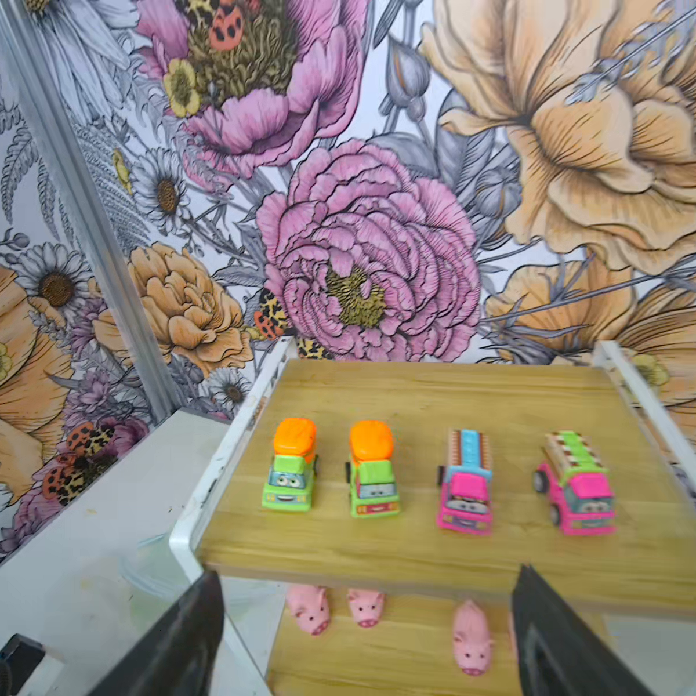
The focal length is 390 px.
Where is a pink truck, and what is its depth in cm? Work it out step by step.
Pixel: (465, 515)
Edges: (437, 481), (489, 482)
Apparent size = √((489 - 437)² + (482 - 481)²) = 52 px
Real size ≈ 3.0 cm
Depth = focal length · real size / apparent size = 390 · 3.0 / 52 = 22.5 cm
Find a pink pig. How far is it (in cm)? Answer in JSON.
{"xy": [472, 644], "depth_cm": 31.2}
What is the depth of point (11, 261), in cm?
59.5
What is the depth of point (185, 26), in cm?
47.5
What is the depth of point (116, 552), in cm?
60.5
